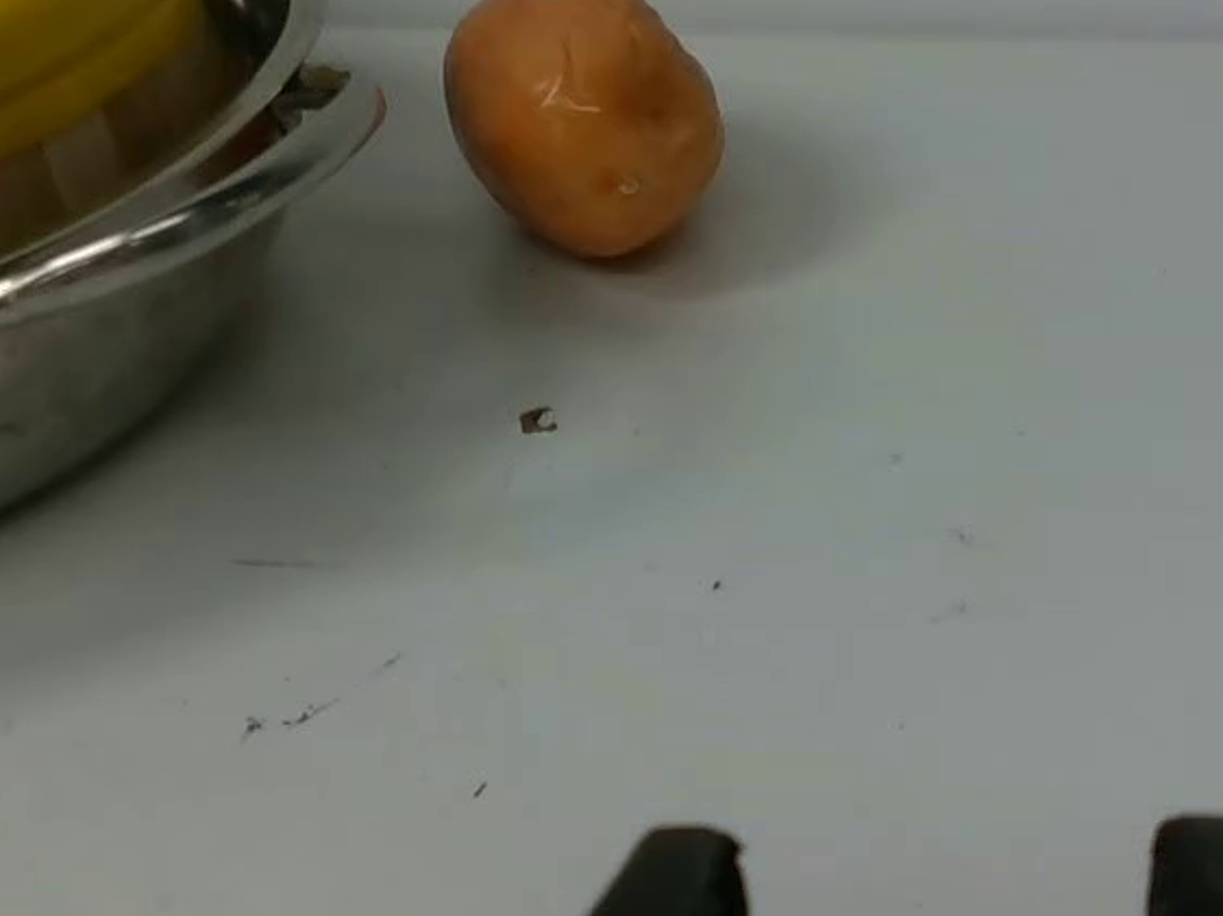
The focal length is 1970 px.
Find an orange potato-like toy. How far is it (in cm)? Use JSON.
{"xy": [579, 90], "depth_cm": 44.4}
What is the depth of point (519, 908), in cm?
31.9
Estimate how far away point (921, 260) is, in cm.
47.7
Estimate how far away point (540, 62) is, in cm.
44.9
